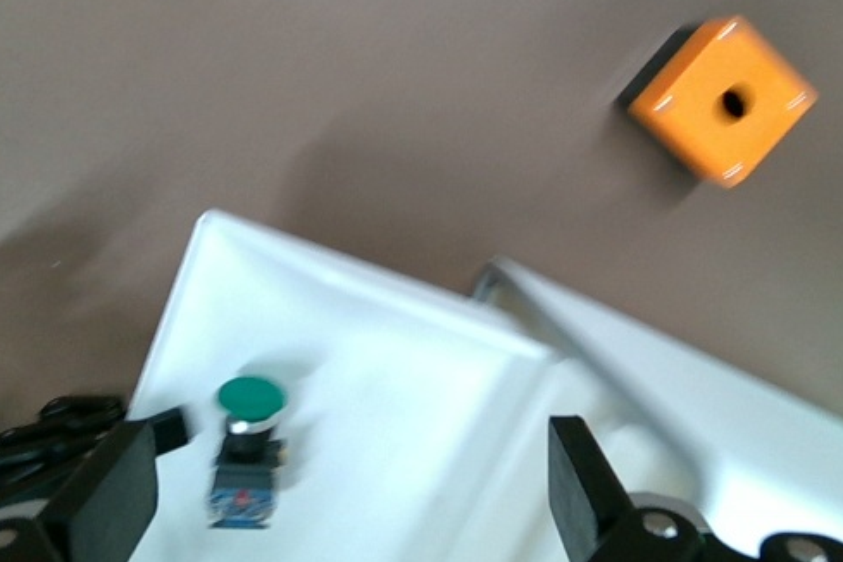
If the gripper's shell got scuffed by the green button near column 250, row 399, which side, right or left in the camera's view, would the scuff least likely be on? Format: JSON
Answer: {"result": "right"}
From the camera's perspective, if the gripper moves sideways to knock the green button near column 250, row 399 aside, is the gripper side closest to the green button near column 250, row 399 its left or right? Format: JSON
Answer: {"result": "left"}
